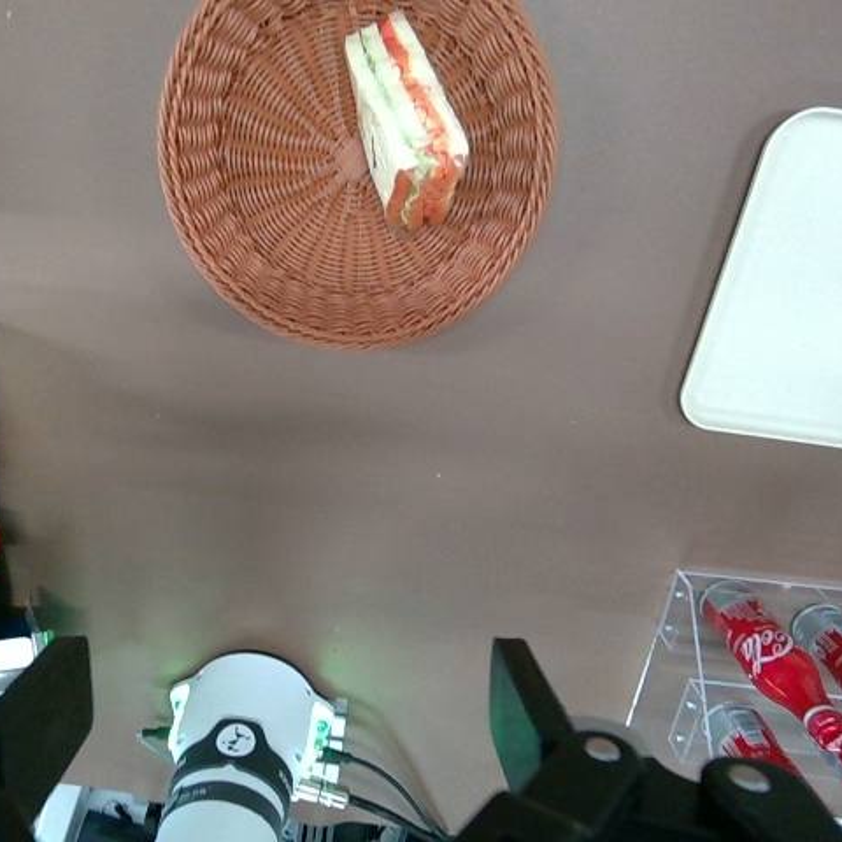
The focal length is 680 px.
sandwich (x, y) ... <404, 121>
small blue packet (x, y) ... not in this picture
